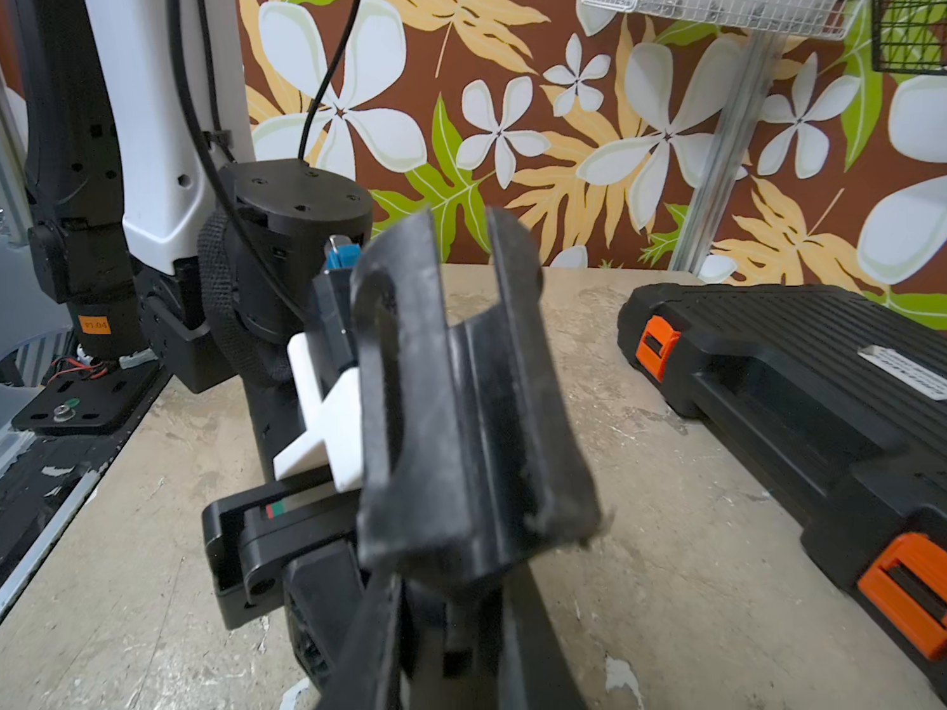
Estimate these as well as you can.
If the hand keeps moving straight where it points, how far until the fingertips are level with the black tool case at (905,462), in centimetres? Roughly is fine. Tell me briefly.

13 cm from the fingertips.

What direction, left or right, puts the gripper in line with the black tool case at (905,462)? Tell me briefly.

That's right.

